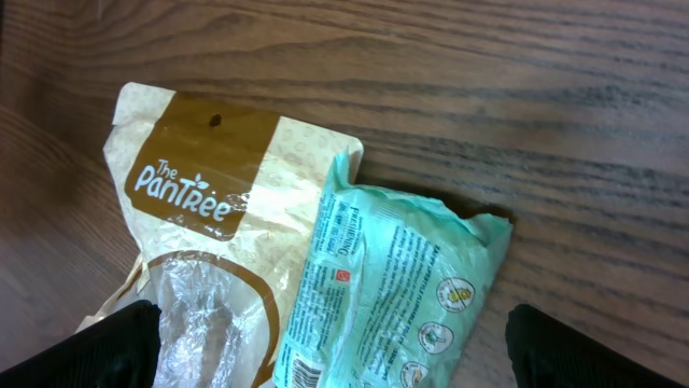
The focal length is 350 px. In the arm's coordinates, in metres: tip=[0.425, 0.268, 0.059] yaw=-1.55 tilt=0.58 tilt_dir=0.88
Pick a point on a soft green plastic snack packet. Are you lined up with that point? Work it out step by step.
Soft green plastic snack packet: at (405, 260)
Going straight down, the gripper lands at: (390, 279)
Error right in the image ≈ 0.007 m
Error up in the image ≈ 0.009 m
Image right, in the arm's axes = (cos(yaw), sin(yaw)) = (cos(-1.55), sin(-1.55)) = (0.021, -1.000)
Image up, in the arm's axes = (-sin(yaw), cos(yaw)) = (1.000, 0.021)
Move = error right · image right + error up · image up = 0.007 · (0.021, -1.000) + 0.009 · (1.000, 0.021) = (0.009, -0.007) m
New position = tip + move = (0.425, 0.268) + (0.009, -0.007) = (0.434, 0.261) m
Length of the move = √(0.009² + (-0.007)²) = 0.011 m
Lined up (within 0.02 m)? 0.011 < 0.02, so yes
